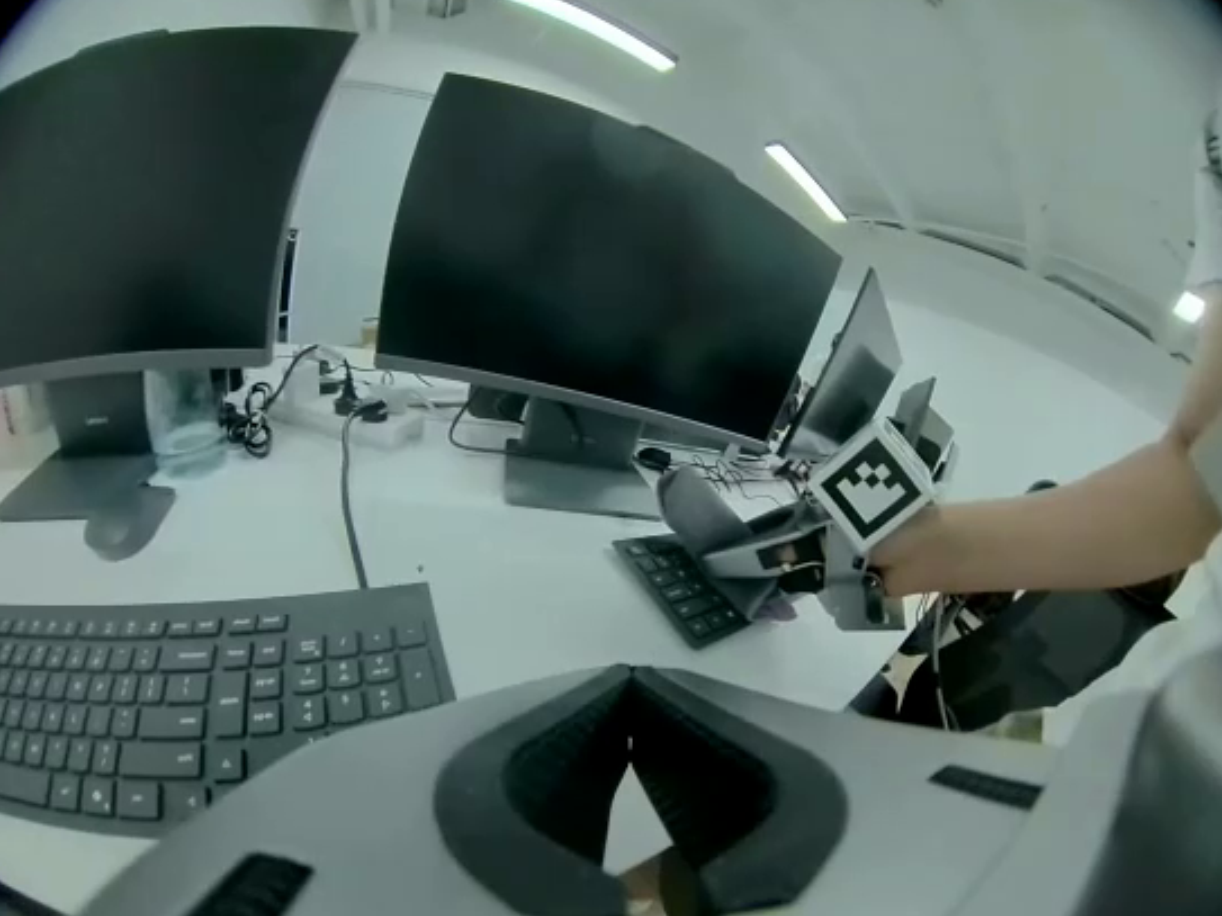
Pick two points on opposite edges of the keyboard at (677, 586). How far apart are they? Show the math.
Real span ≈ 12.3 cm
Edges: (637, 539), (722, 638)
Span in pixels = √((722 − 637)² + (638 − 539)²) = 130 px
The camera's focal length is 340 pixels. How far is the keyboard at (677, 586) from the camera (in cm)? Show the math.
Depth = focal length × real span / span in pixels = 340 × 12.3 / 130 = 32.2 cm
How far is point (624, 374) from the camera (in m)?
0.394
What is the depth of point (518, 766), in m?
0.053
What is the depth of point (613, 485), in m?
0.473
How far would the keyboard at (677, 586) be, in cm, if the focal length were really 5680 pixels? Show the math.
Depth = focal length × real span / span in pixels = 5680 × 12.3 / 130 = 537.4 cm
